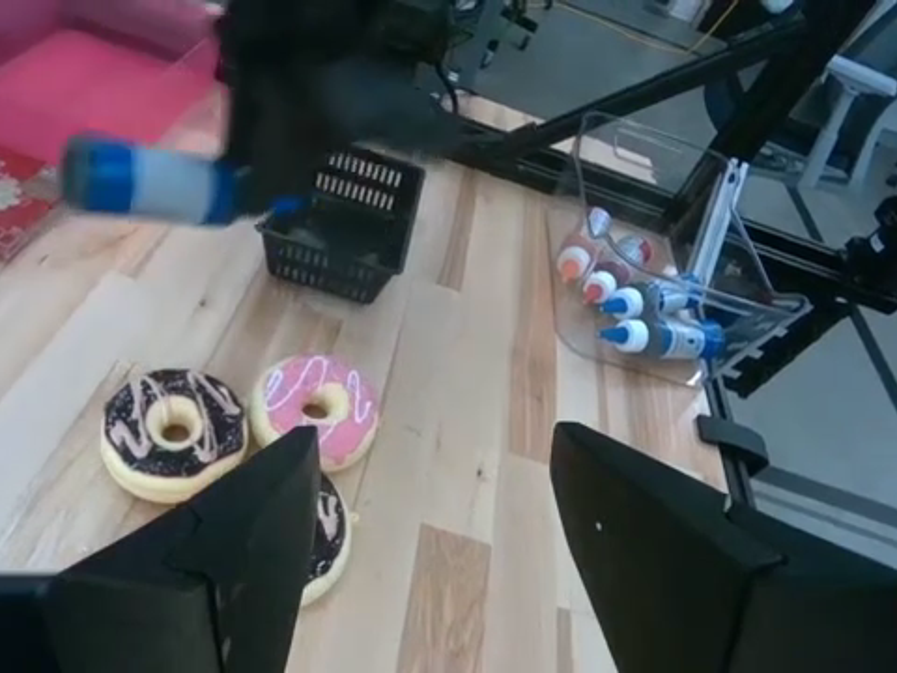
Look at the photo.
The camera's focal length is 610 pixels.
Q: Suppose the pink-iced doughnut at (313,391) slid a tiny bit left within the picture. Would its on-screen distance from the chocolate-iced doughnut at (174,423) grow?
A: no
Q: Suppose the chocolate-iced doughnut at (174,423) is moved to where the pink-iced doughnut at (313,391) now sits. Which way does it go in the image, left or right?
A: right
